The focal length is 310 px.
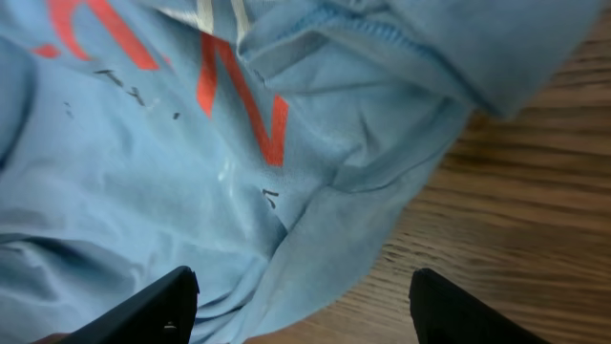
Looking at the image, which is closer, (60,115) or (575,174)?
(575,174)

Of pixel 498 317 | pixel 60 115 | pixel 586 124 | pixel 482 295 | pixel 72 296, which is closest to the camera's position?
pixel 498 317

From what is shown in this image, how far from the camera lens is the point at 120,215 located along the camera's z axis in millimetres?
230

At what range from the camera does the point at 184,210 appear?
0.667 feet

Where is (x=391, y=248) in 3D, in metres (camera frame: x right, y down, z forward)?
(0.044, 0.038, 0.152)

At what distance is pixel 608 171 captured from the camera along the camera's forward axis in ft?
0.365

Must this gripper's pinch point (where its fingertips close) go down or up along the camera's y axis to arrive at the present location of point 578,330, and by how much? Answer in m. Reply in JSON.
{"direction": "down", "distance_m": 0.031}

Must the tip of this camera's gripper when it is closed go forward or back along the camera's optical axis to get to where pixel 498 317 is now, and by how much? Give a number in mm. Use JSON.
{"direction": "back", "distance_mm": 32}

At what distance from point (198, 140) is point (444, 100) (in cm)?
13.4

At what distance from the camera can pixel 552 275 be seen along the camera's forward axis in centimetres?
12.6

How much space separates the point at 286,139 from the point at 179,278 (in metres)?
0.090

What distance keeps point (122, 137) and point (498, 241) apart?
0.229 m

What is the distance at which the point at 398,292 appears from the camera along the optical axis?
156 millimetres

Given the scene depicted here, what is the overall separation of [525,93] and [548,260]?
6.9 centimetres

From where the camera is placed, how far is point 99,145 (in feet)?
0.733

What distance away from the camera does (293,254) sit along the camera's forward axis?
17.0cm

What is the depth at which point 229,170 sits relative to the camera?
0.584 feet

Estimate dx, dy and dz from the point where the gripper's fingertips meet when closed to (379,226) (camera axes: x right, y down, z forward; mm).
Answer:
(37, -8, 55)

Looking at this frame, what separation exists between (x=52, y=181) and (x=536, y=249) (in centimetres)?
33.0

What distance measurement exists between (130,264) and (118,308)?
201mm

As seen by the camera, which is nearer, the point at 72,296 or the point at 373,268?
the point at 373,268

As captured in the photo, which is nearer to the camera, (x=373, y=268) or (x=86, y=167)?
(x=373, y=268)

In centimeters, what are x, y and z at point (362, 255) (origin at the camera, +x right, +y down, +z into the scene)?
(3.0, 4.3, 15.7)

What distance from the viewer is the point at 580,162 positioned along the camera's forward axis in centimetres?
11.4

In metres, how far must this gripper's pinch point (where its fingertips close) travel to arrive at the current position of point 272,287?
0.094

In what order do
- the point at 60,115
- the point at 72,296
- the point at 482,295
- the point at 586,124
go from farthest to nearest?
the point at 72,296 > the point at 60,115 > the point at 482,295 > the point at 586,124

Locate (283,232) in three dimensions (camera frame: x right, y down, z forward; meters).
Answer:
(-0.011, 0.035, 0.176)
